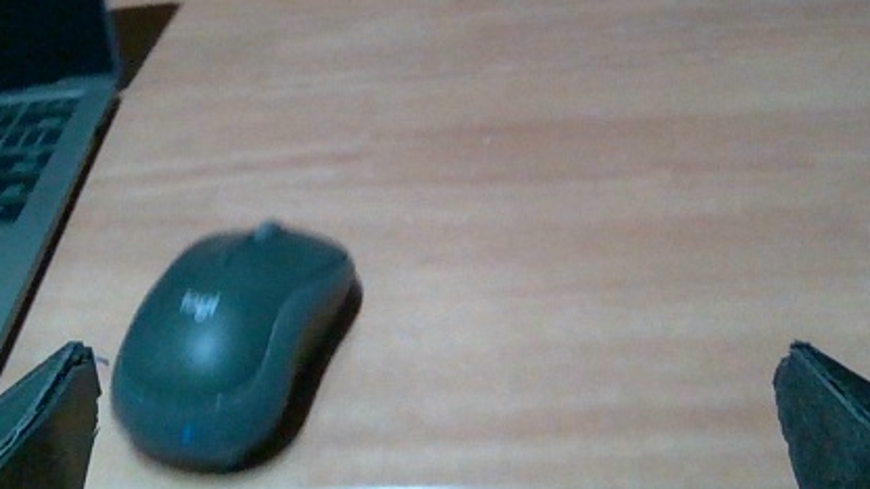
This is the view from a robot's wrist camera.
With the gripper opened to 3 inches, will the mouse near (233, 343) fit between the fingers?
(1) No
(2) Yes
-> (2) Yes
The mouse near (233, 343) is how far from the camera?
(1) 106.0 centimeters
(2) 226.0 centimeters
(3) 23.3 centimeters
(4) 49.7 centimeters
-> (3) 23.3 centimeters
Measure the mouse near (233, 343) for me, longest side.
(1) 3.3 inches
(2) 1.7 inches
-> (1) 3.3 inches
